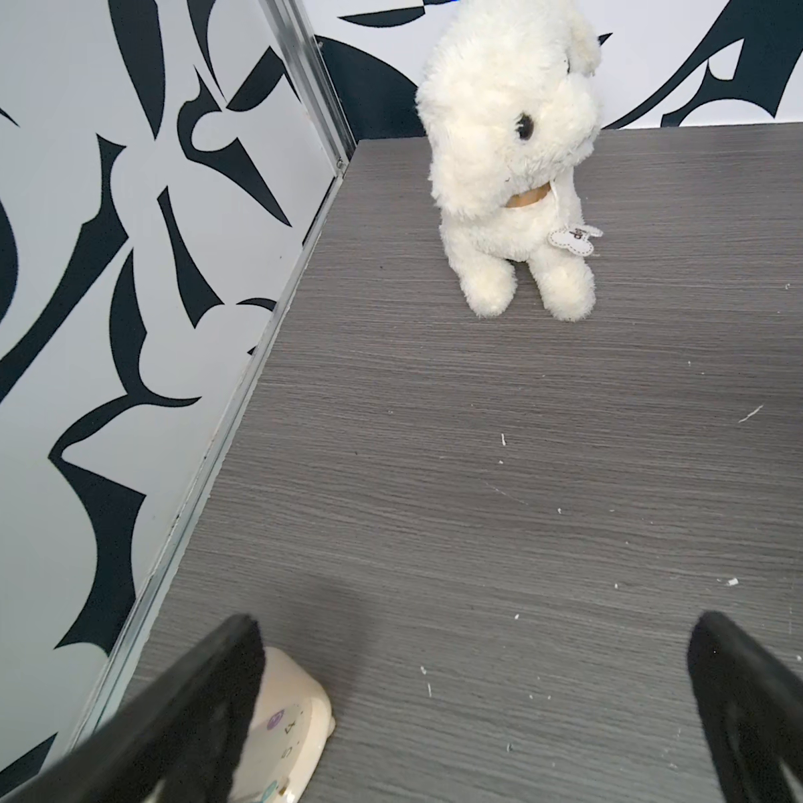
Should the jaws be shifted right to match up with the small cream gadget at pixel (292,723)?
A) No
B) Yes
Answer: A) No
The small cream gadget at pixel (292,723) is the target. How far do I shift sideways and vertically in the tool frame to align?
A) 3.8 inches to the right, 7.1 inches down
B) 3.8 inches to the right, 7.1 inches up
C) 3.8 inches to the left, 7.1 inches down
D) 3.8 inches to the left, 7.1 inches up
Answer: C) 3.8 inches to the left, 7.1 inches down
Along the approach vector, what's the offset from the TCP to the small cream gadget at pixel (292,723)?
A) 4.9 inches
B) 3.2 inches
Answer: B) 3.2 inches
